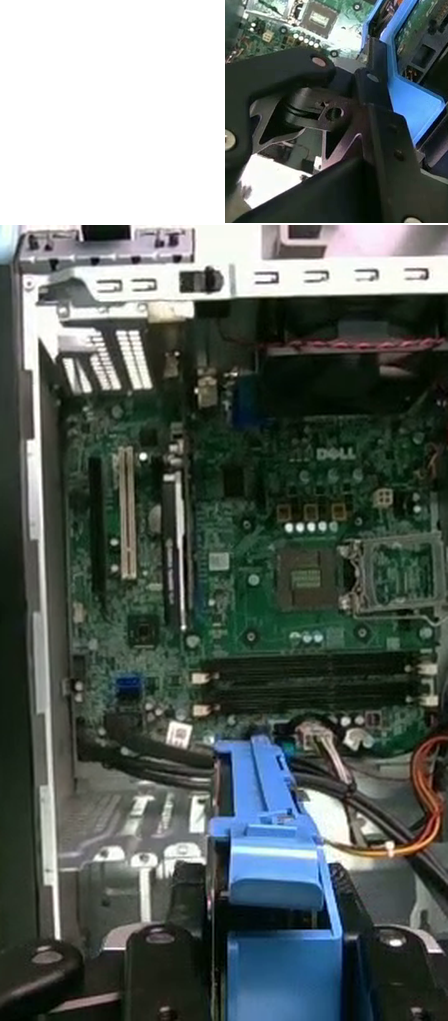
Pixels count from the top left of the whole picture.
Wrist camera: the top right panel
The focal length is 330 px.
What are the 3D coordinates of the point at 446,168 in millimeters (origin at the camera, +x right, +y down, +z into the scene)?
(39, 20, 112)

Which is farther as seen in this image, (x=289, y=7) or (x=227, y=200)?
(x=289, y=7)

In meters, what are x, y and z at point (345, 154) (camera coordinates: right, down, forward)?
(0.003, 0.013, 0.098)

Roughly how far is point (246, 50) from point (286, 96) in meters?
0.39

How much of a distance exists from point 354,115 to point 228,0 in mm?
318

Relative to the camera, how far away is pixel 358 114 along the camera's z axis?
0.10 meters

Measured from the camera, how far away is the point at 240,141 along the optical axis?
0.238ft

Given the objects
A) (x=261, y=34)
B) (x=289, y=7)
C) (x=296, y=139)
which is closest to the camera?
(x=296, y=139)

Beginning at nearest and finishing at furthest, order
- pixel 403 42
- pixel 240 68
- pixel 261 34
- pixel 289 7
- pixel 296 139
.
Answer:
pixel 240 68 < pixel 403 42 < pixel 296 139 < pixel 289 7 < pixel 261 34

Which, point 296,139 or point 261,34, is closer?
point 296,139

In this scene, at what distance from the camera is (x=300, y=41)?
1.492 ft

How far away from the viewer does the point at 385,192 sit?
0.07m

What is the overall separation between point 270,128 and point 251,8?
0.36 meters

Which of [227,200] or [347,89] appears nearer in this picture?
[227,200]

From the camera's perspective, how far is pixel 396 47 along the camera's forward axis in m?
0.15

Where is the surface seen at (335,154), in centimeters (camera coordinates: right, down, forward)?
(0.0, 1.4, 10.4)

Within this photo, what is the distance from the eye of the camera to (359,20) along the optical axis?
42.7cm

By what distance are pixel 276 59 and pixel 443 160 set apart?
0.226 feet

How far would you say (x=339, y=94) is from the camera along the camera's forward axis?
10.7 cm

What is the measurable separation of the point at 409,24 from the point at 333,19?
29.6 centimetres

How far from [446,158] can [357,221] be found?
0.06 metres

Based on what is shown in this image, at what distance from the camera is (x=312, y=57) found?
11.1 cm

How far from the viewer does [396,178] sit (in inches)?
2.91
